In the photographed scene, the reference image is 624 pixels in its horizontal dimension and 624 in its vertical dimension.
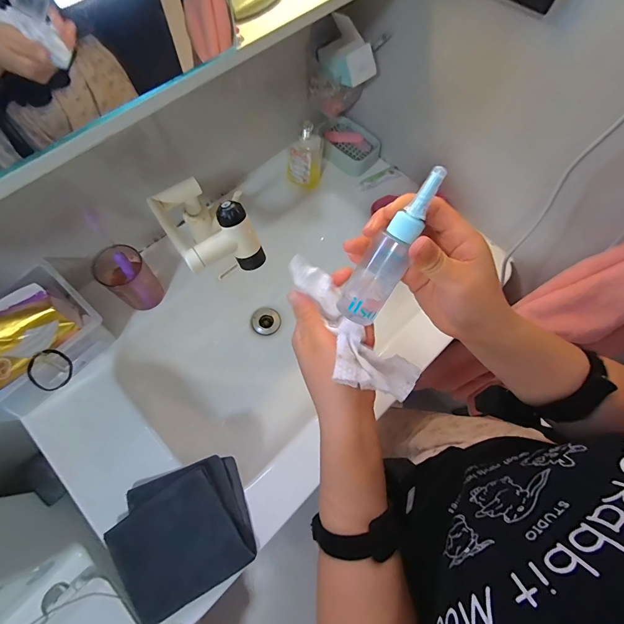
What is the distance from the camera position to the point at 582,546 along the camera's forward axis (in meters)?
0.199

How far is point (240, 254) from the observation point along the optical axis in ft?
1.384

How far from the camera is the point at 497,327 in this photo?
279 mm

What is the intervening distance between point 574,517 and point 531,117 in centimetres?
61.2

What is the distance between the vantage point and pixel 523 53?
0.503m

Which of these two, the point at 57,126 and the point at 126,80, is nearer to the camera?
the point at 57,126

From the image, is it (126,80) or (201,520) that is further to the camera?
(126,80)

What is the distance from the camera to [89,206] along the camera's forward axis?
555 mm

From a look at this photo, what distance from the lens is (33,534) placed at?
29.40 inches

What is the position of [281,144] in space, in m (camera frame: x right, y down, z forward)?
(-0.063, -0.341, 0.714)

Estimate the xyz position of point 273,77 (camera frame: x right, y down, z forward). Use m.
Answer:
(-0.071, -0.428, 0.639)

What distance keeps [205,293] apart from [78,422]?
314 millimetres

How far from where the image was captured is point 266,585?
1187 mm

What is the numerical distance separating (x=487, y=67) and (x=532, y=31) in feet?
0.258

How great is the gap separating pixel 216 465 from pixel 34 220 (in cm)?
44.9

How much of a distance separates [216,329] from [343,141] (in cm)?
48.3

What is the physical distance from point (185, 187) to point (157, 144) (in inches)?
6.43

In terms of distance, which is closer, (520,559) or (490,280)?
(520,559)

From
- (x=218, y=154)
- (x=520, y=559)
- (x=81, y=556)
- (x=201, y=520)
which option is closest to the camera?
(x=520, y=559)

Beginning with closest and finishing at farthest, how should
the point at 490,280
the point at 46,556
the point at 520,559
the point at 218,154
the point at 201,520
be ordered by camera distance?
the point at 520,559 → the point at 490,280 → the point at 201,520 → the point at 218,154 → the point at 46,556

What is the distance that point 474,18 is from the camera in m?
0.490

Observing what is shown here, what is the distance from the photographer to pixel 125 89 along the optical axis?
79.4 cm

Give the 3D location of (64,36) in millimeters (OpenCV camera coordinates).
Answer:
(-305, -340, 431)
